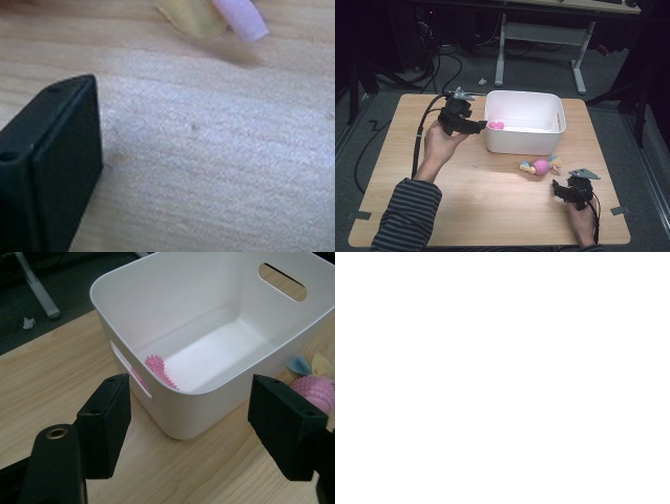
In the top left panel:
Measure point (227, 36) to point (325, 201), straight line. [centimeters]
Just about 4.9 centimeters.
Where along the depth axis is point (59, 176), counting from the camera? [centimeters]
Somewhere near 7.4 centimeters.
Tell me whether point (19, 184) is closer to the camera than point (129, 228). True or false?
true
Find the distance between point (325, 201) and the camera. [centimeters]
9.9 centimeters, roughly.
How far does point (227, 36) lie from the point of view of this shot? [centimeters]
11.9 centimeters or so.
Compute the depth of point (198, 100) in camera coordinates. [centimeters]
Around 11.2 centimeters.
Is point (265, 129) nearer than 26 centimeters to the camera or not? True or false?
true
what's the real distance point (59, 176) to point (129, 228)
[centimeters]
It's about 3.1 centimeters.
